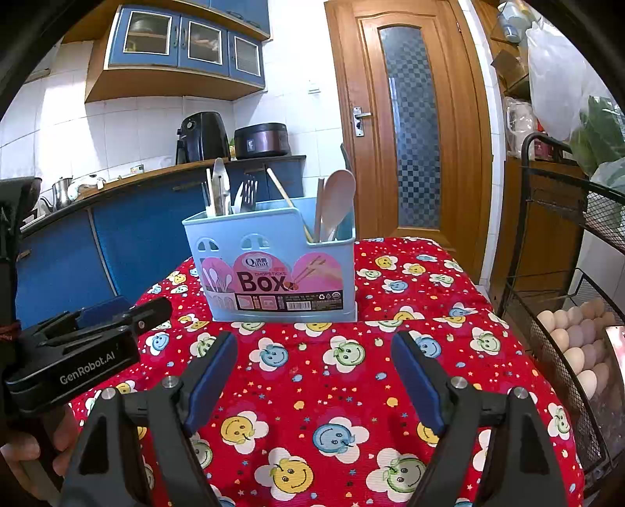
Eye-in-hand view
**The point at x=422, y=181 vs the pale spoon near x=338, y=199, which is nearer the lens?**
Closer: the pale spoon near x=338, y=199

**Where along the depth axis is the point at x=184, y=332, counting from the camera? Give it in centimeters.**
Maybe 25 cm.

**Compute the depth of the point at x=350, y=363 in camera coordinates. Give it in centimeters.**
Close to 21 cm.

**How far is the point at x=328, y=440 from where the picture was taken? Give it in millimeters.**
139 mm or so.

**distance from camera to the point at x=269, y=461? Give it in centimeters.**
Approximately 13 cm.

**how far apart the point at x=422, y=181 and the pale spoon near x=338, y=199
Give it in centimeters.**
Around 122 cm, point to point.

